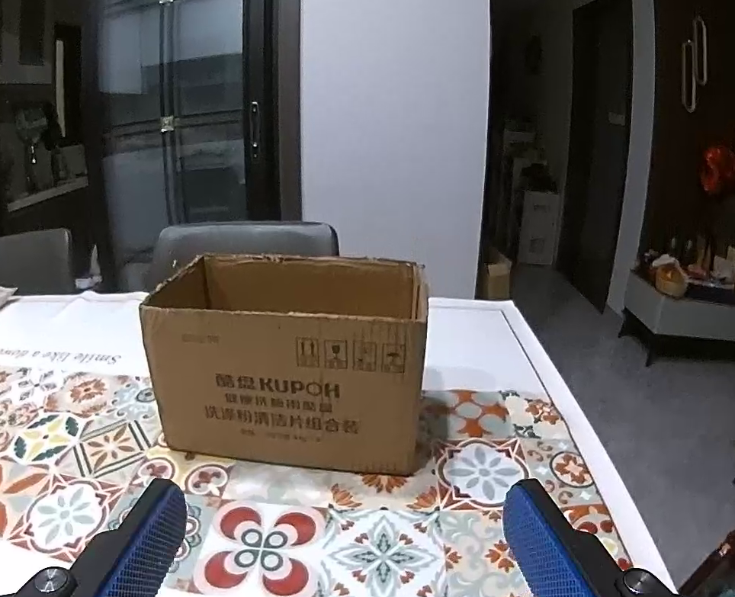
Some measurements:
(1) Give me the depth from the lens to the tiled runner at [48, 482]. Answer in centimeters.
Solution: 34.3 centimeters
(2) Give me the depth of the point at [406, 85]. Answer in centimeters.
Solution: 136.7 centimeters
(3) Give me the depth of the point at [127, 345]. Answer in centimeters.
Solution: 61.4 centimeters
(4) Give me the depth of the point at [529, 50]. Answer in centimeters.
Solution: 353.9 centimeters
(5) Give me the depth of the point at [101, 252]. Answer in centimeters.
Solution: 168.2 centimeters
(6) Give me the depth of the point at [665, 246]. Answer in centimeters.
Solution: 222.3 centimeters
